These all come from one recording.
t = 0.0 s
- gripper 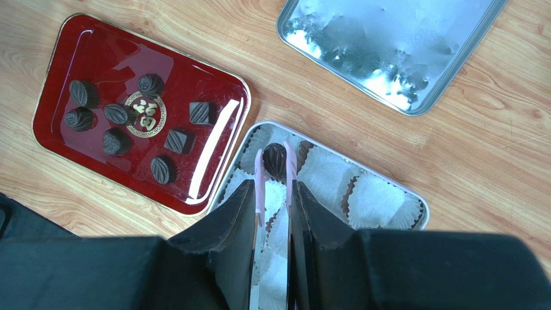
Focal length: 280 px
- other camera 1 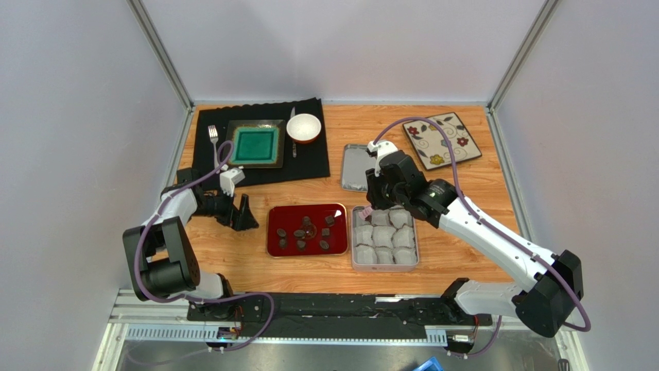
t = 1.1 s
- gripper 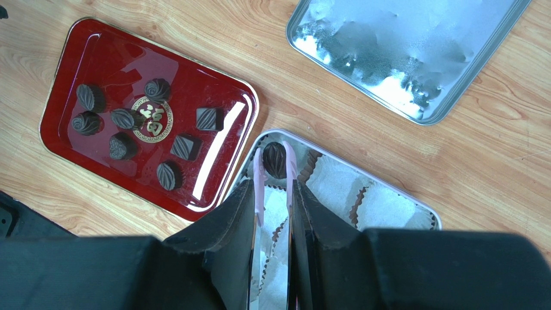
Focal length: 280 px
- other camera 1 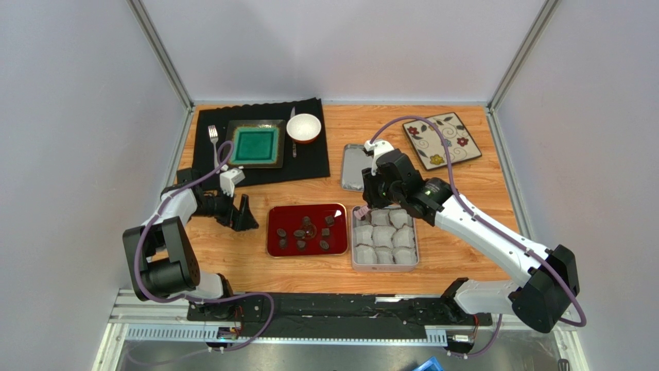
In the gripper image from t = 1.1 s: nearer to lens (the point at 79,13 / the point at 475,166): point at 475,166
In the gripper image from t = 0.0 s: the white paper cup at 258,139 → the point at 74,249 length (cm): 26.2
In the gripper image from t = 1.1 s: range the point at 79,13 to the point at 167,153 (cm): 20.1
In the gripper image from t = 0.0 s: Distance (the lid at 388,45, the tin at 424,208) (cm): 16.9
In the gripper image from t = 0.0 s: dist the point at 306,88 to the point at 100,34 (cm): 25.3
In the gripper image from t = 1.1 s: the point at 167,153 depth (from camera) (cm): 32.4
